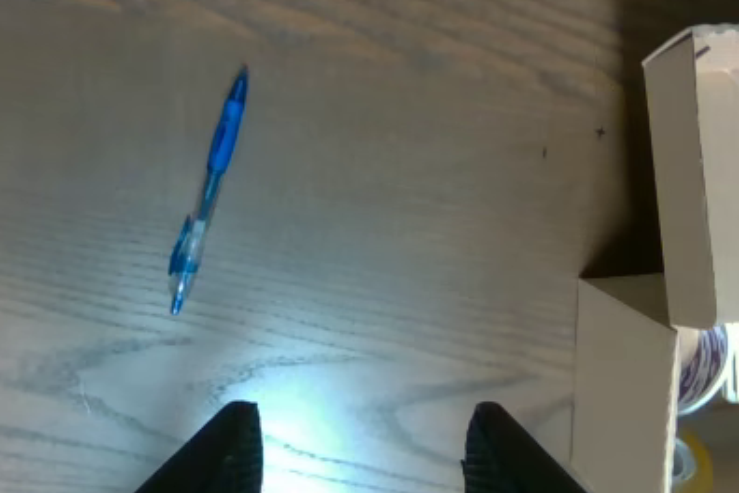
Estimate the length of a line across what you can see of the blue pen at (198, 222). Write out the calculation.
Actual span ≈ 13.3 cm
Endpoints: (171, 299), (247, 85)
Span in pixels = √((247 − 171)² + (299 − 85)²) = 227 px
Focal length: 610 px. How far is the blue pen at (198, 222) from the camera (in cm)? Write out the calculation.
Depth = focal length × actual span ÷ span in pixels = 610 × 13.3 ÷ 227 = 35.7 cm
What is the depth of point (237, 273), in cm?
36.2
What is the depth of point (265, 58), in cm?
34.3
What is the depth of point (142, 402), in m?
0.37
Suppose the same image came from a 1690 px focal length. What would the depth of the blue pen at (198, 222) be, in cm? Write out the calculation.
Depth = focal length × actual span ÷ span in pixels = 1690 × 13.3 ÷ 227 = 99.0 cm
